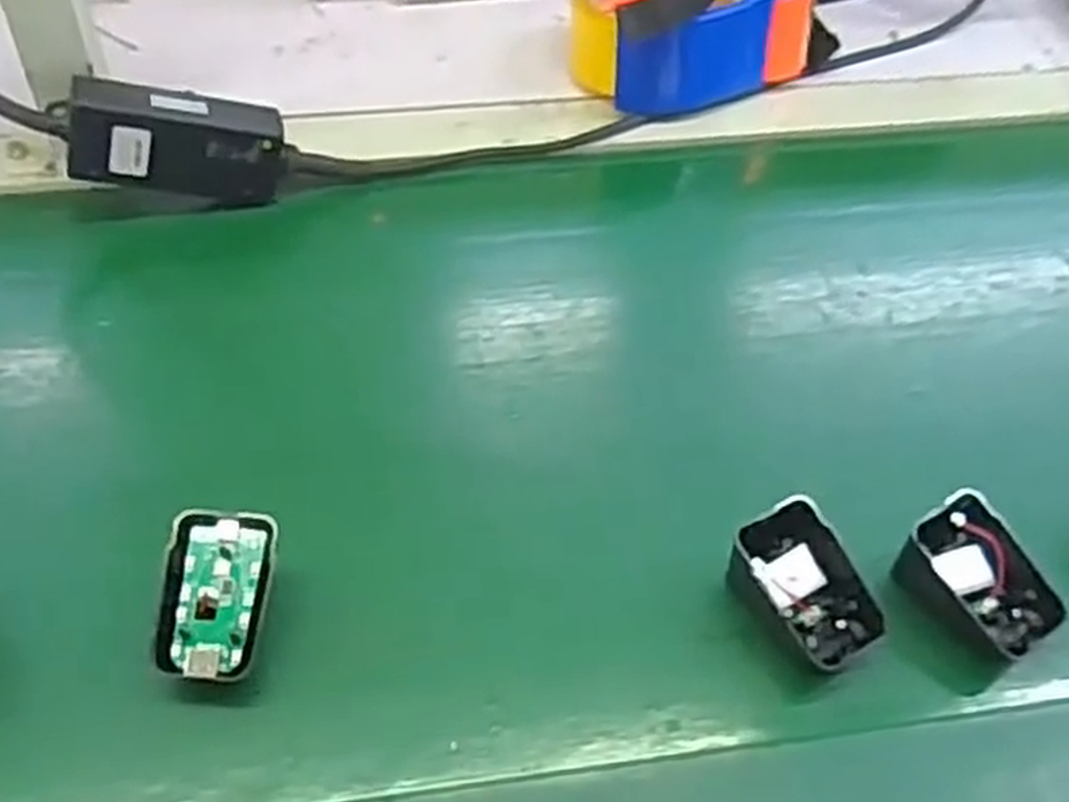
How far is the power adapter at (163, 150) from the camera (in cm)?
59.8
